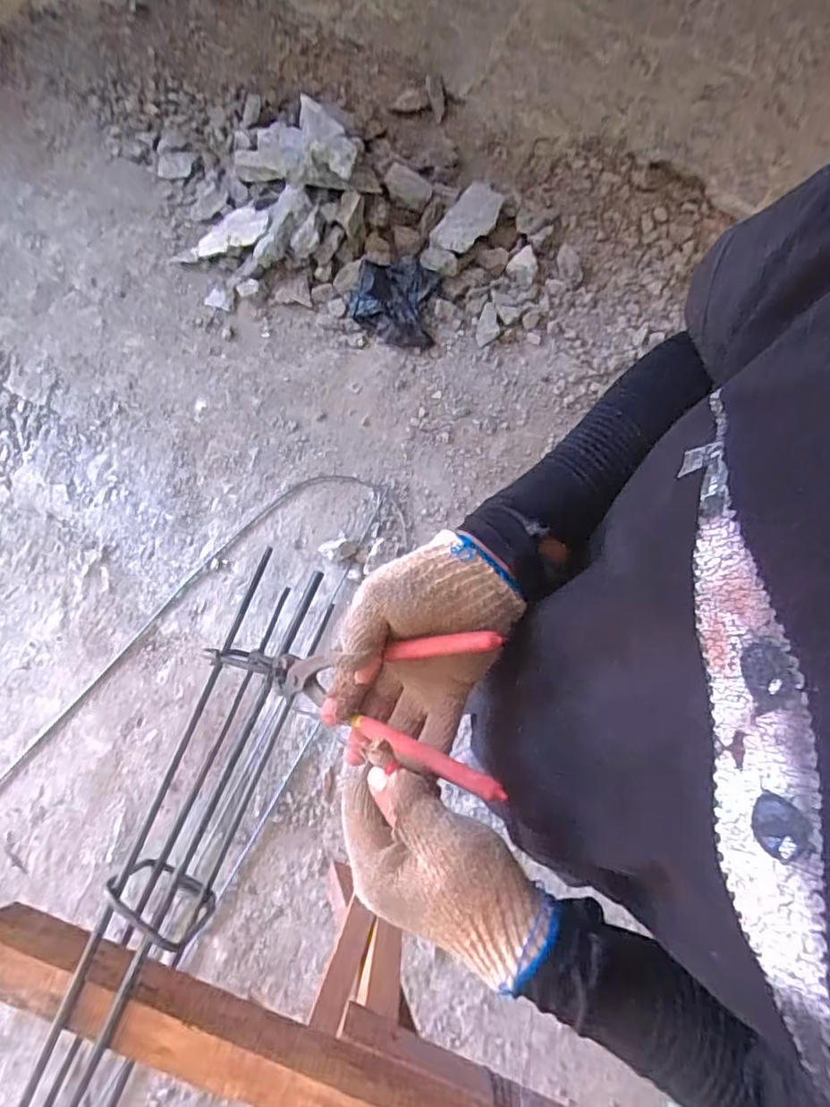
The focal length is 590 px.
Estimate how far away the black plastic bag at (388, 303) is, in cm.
165.5
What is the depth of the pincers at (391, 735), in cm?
40.5
